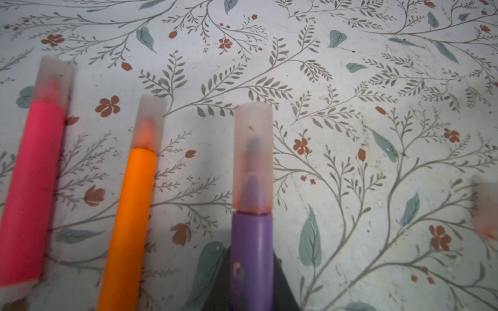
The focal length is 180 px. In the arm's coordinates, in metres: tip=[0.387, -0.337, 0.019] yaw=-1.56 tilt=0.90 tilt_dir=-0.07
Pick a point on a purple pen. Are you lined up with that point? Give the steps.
Purple pen: at (251, 251)
Going straight down, the gripper lands at: (248, 256)
Error right in the image ~ -0.004 m
Error up in the image ~ 0.004 m
Image right, in the arm's axes = (cos(yaw), sin(yaw)) = (cos(-1.56), sin(-1.56)) = (0.011, -1.000)
Image up, in the arm's axes = (-sin(yaw), cos(yaw)) = (1.000, 0.011)
Move = error right * image right + error up * image up = -0.004 * (0.011, -1.000) + 0.004 * (1.000, 0.011) = (0.004, 0.004) m
Target = tip + move = (0.387, -0.337) + (0.004, 0.004) = (0.391, -0.333) m
Length of the move = sqrt(0.004**2 + 0.004**2) = 0.006 m
Lined up (within 0.02 m)? 0.006 < 0.02, so yes
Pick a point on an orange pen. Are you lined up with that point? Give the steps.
Orange pen: at (129, 215)
Going straight down, the gripper lands at: (248, 256)
Error right in the image ~ -0.062 m
Error up in the image ~ 0.018 m
Image right, in the arm's axes = (cos(yaw), sin(yaw)) = (cos(-1.56), sin(-1.56)) = (0.011, -1.000)
Image up, in the arm's axes = (-sin(yaw), cos(yaw)) = (1.000, 0.011)
Move = error right * image right + error up * image up = -0.062 * (0.011, -1.000) + 0.018 * (1.000, 0.011) = (0.017, 0.062) m
Target = tip + move = (0.387, -0.337) + (0.017, 0.062) = (0.404, -0.275) m
Length of the move = sqrt(0.017**2 + 0.062**2) = 0.064 m
Lined up (within 0.02 m)? 0.064 >= 0.02, so no
